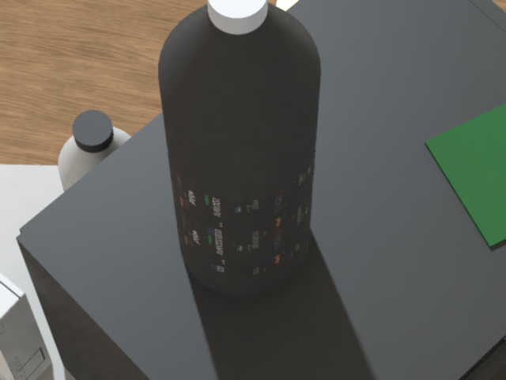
What depth would a depth sensor at the camera report for the bottle at (241, 142)?
A. 120.1 centimeters
B. 56.7 centimeters
C. 174.9 centimeters
D. 82.5 centimeters
Answer: D
Can you tell me whether point (413, 77) or point (32, 153) is closer to the camera?
A. point (413, 77)
B. point (32, 153)
Answer: A
What's the z-distance of point (41, 338) from the camera?
A. 196.0 centimeters
B. 125.2 centimeters
Answer: B
If I'm looking through this camera, how far away is point (164, 15)?
A. 549.1 centimeters
B. 362.7 centimeters
C. 239.6 centimeters
Answer: C
